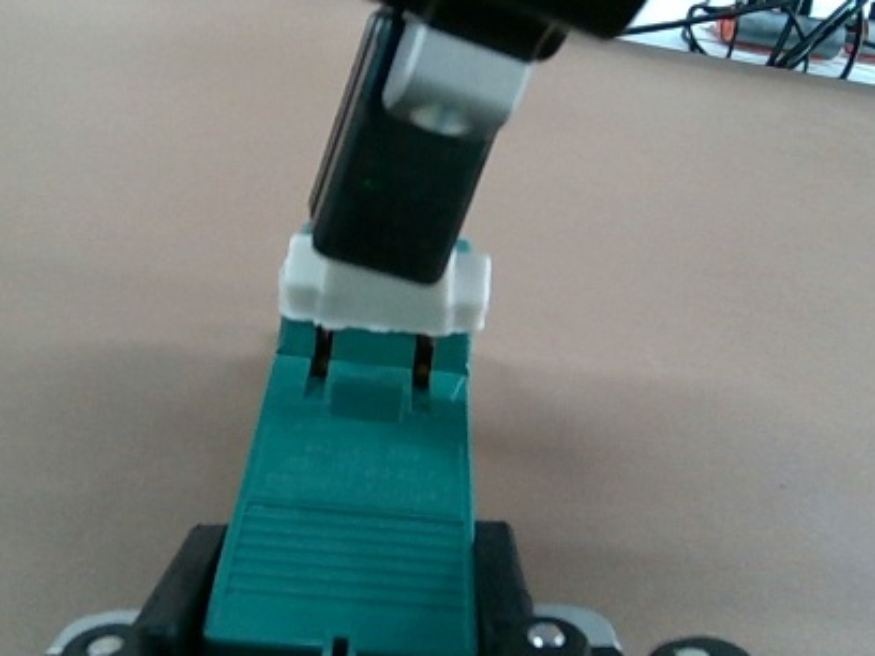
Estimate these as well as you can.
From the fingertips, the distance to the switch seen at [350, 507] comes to 1 in.
